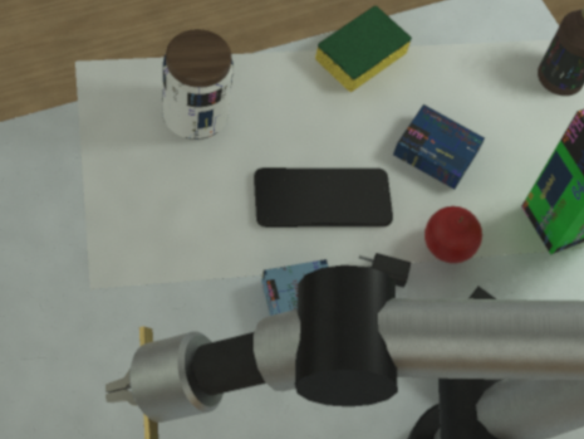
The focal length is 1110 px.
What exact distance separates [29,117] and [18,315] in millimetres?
253

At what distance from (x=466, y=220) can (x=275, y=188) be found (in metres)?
0.224

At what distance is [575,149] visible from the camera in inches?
46.14

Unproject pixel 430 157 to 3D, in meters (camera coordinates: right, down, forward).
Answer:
(0.163, -0.073, 1.305)

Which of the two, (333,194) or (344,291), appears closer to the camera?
(344,291)

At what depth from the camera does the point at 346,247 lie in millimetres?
1266

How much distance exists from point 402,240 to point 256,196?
0.578ft

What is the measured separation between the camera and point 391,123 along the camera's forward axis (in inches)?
53.47

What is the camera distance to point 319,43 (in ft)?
4.479

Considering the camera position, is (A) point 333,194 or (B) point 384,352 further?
(A) point 333,194

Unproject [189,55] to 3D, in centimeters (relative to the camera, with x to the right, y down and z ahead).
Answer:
(-11.4, -18.1, 122.6)

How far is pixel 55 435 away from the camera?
1.122 meters

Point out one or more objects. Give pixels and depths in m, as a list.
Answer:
- bottle (575, 49): 1.333 m
- jar (196, 83): 1.216 m
- phone (322, 198): 1.285 m

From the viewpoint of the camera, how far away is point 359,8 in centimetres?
248.0

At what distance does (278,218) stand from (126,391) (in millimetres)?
338

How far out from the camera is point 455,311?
34.46 inches

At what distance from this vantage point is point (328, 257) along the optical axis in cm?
125.7
